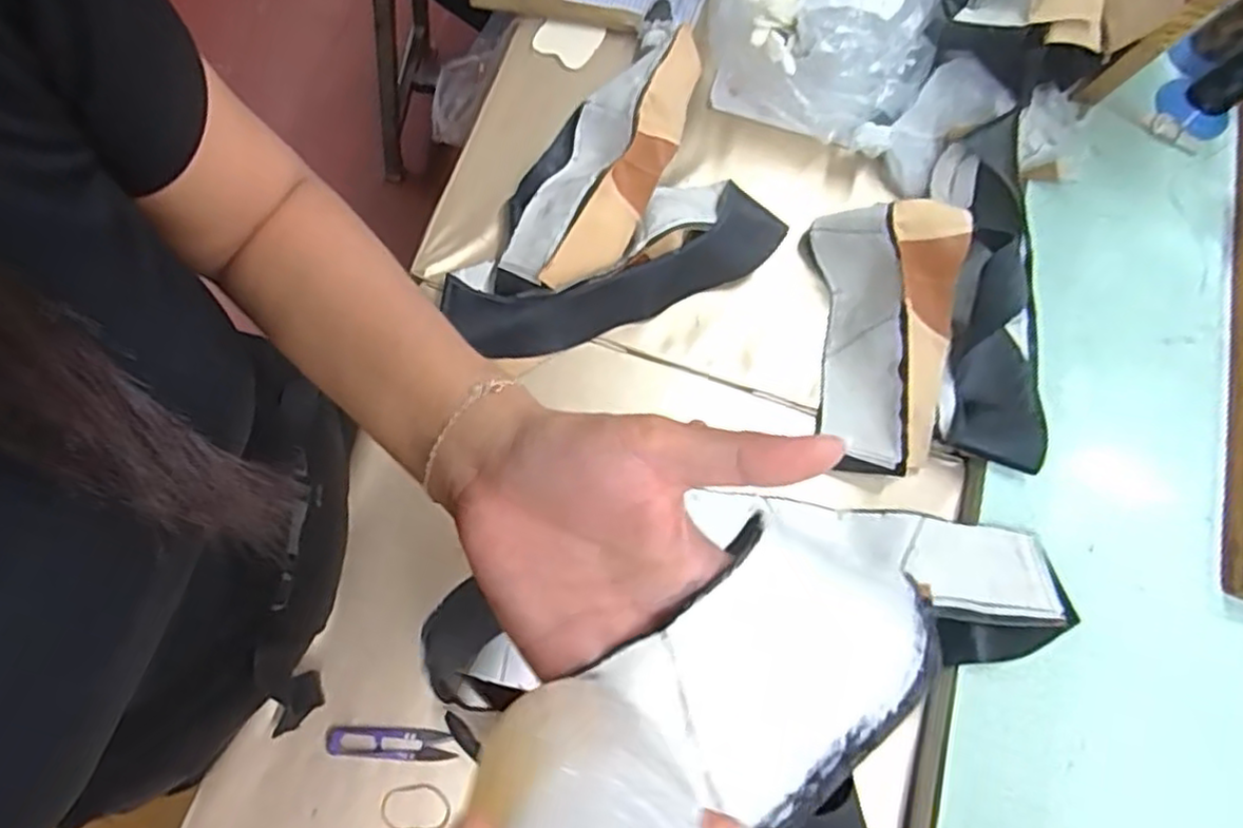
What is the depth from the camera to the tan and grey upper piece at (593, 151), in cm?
71.0
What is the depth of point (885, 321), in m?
0.604
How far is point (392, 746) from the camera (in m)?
0.581
